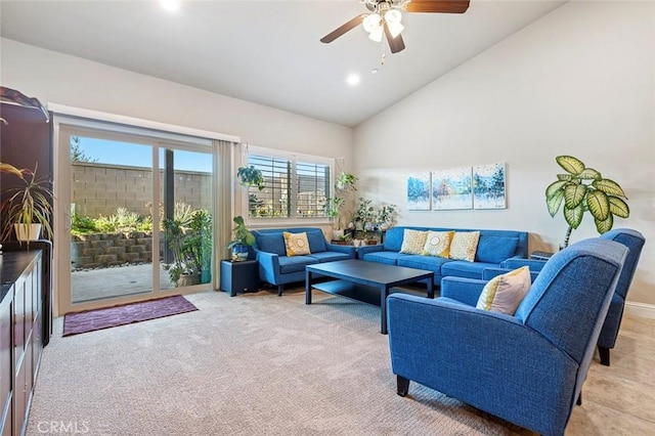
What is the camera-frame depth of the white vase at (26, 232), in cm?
254.3
